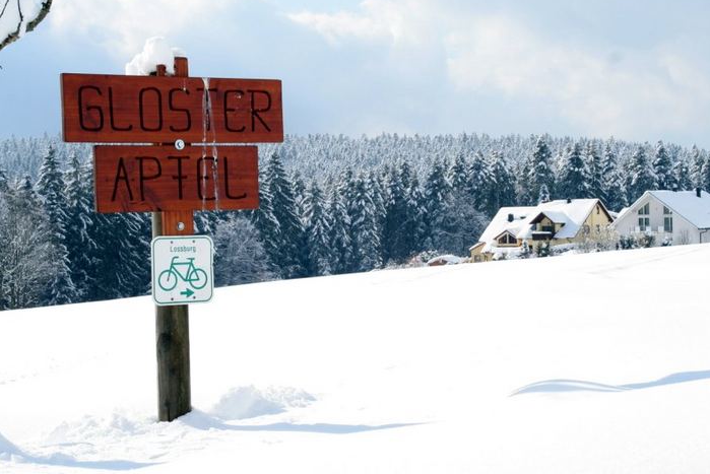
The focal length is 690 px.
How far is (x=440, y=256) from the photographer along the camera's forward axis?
6521 cm

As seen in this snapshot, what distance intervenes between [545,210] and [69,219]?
40.6m

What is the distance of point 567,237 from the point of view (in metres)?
61.5

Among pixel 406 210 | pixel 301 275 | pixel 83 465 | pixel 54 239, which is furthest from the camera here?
pixel 406 210

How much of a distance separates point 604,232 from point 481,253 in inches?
554

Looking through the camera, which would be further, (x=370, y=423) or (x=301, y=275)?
(x=301, y=275)

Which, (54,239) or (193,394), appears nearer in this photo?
(193,394)

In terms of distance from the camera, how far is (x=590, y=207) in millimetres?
62821

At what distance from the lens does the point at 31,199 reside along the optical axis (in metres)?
40.0

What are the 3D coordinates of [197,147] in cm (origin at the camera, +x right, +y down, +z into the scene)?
(-158, -90, 689)

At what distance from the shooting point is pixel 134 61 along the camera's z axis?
6.91 m

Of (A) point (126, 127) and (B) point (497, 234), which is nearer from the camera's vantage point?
(A) point (126, 127)

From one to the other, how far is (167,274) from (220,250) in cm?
4614

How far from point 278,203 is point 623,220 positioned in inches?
1204

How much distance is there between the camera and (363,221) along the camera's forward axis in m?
68.2

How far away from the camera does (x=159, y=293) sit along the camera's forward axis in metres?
6.64

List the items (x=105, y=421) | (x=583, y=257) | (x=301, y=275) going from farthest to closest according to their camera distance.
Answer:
(x=301, y=275) > (x=583, y=257) > (x=105, y=421)

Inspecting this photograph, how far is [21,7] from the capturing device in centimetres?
611

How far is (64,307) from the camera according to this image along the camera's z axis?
16892 mm

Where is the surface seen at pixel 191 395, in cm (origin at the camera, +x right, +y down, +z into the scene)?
(-172, 166, 726)

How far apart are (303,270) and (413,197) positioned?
18060mm

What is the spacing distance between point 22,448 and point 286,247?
179 feet

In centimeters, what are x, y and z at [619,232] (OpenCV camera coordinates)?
(2285, -36, 5945)
